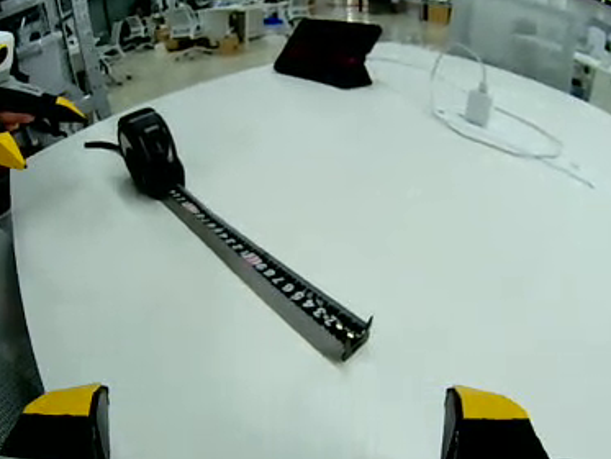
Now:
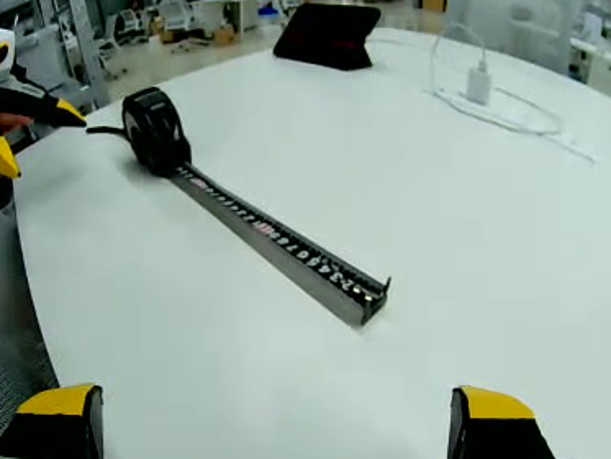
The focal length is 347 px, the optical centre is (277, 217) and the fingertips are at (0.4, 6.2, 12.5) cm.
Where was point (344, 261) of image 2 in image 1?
[329, 296]
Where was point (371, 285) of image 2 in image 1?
[354, 322]
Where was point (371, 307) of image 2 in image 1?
[351, 345]
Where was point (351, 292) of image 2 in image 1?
[333, 328]
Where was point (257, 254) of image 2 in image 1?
[244, 284]
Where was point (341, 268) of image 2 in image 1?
[325, 303]
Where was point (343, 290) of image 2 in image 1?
[325, 326]
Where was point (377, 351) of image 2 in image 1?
[357, 386]
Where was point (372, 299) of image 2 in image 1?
[353, 336]
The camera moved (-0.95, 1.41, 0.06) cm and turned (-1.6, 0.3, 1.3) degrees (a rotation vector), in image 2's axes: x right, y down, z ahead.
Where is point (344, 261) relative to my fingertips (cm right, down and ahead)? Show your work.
Match in image 1: (329, 296)
Lens distortion: small
With the camera's turn undone = (329, 296) rotated by (1.6, -0.3, -1.3) degrees = (329, 285)
Disparity in y = 285 - 261 = 24 px
Pixels from centre = 285 - 217 = 68 px
Depth = (focal length * move down - pixels from centre * move ahead) / disparity = (347 * 1.41 - 68 * 0.06) / 24 = (489.27 - 4.08) / 24 = 485.19 / 24 = 20.2 cm
Right of the camera = (x - centre x) * depth / focal length = (344 - 277) * 20.2 / 347 = 3.9 cm
Down from the camera = (y - centre y) * depth / focal length = (261 - 217) * 20.2 / 347 = 2.6 cm
Offset = (right, down, depth) - fingertips = (3.9, 2.6, 20.2) - (0.4, 6.2, 12.5) = (3.5, -3.6, 7.7) cm
Would the fingertips close on that exact spot? no
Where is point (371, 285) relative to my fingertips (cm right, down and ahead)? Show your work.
Match in image 1: (354, 322)
Lens distortion: too large to triangulate
Depth: about 19.4 cm
Right of the camera: about 5.4 cm
Down from the camera: about 3.9 cm
Offset = (right, down, depth) - fingertips = (5.4, 3.9, 19.4) - (0.4, 6.2, 12.5) = (5.0, -2.3, 6.9) cm
Would the fingertips close on that exact spot? no
